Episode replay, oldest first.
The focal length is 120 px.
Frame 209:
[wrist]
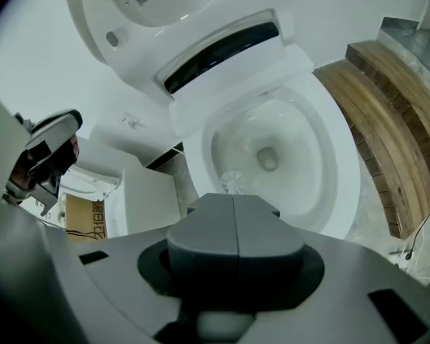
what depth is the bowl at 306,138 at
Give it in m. 0.285
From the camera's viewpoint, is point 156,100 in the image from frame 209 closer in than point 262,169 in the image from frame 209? yes
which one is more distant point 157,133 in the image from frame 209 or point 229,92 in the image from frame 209 point 157,133 in the image from frame 209
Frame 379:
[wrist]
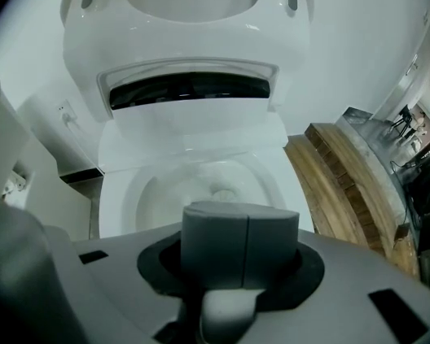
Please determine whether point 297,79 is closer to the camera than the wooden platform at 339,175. yes
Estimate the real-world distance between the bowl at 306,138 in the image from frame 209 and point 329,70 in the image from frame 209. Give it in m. 0.643
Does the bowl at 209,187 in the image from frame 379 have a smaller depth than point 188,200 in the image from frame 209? yes
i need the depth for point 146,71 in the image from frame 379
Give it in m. 0.155
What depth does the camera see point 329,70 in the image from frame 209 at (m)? 0.388
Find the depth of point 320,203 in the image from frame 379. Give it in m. 0.508
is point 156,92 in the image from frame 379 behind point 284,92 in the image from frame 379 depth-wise no
